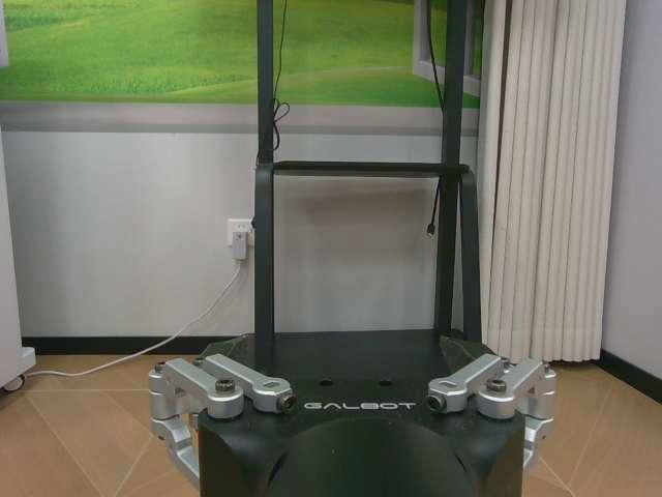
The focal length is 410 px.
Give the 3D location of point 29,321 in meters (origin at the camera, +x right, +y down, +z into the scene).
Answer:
(-0.930, 0.219, 1.261)

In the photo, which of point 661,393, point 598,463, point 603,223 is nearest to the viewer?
point 598,463

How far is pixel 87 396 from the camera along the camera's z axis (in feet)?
3.360

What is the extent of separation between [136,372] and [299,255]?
585 mm

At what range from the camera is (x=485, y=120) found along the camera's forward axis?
112.3 cm

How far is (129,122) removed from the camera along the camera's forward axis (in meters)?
1.191

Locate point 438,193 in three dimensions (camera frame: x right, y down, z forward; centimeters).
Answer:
(33.1, -17.3, 118.9)

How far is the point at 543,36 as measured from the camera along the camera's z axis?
3.545 ft

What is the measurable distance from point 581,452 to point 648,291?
512 mm

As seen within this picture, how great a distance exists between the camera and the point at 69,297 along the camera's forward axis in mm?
1257

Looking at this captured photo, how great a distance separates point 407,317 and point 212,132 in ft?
2.754

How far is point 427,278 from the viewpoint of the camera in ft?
4.288

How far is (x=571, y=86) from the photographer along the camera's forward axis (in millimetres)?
1098

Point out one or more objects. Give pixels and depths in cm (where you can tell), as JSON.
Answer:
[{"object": "black TV stand", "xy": [352, 259], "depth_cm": 128.6}, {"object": "white cable", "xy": [162, 343]}, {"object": "wall socket", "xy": [239, 224], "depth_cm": 124.4}]

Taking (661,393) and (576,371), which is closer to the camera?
(661,393)

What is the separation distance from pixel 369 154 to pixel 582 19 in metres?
0.665

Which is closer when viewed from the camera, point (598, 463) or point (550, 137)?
point (598, 463)

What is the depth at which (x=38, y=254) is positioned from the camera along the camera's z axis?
1233mm
